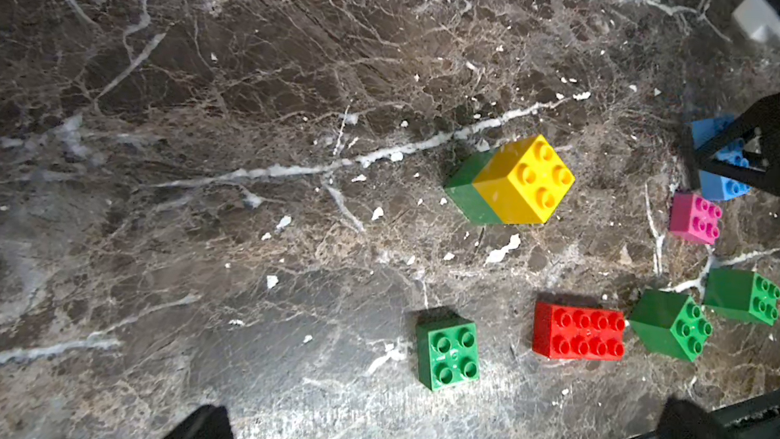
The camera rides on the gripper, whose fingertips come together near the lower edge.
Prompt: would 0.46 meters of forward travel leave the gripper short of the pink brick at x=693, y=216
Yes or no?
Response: no

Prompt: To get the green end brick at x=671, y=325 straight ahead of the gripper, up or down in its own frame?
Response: Go down.

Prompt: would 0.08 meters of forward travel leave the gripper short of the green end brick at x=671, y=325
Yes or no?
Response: yes

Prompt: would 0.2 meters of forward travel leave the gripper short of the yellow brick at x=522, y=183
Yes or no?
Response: no

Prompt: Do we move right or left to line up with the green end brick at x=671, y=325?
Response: Right for the green end brick at x=671, y=325.

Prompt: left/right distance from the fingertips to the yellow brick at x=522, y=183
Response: 1.7 inches right, more or less.

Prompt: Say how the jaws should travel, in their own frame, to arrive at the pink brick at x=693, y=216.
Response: Move 8.2 inches right, 4.2 inches down and 9.6 inches forward.

